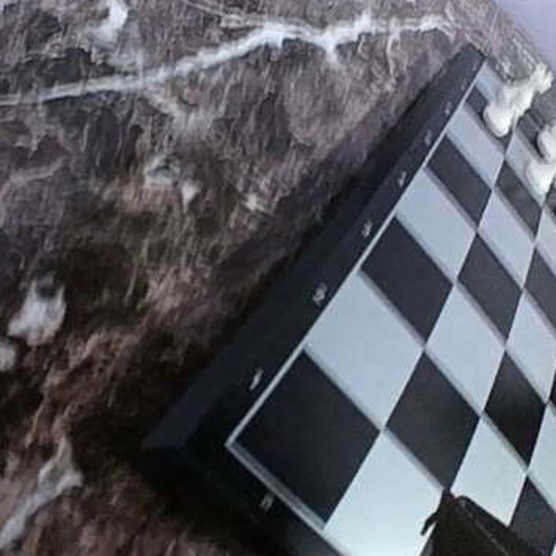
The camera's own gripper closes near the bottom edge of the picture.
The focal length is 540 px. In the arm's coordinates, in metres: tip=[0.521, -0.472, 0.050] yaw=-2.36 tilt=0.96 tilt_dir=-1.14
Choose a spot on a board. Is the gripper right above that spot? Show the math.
Board: pixel (445, 347)
Where the gripper would land: (163, 534)
Error right in the image ≈ 0.085 m
Error up in the image ≈ 0.048 m
Image right, in the arm's axes = (cos(yaw), sin(yaw)) = (cos(-2.36), sin(-2.36)) = (-0.710, -0.704)
Image up, in the arm's axes = (-sin(yaw), cos(yaw)) = (0.704, -0.710)
Move = error right × image right + error up × image up = 0.085 × (-0.710, -0.704) + 0.048 × (0.704, -0.710) = (-0.027, -0.094) m
New position = tip + move = (0.521, -0.472) + (-0.027, -0.094) = (0.494, -0.566) m
Distance to move = √((-0.027)² + (-0.094)²) = 0.098 m
Lined up (within 0.02 m)? 0.098 ≥ 0.02, so no
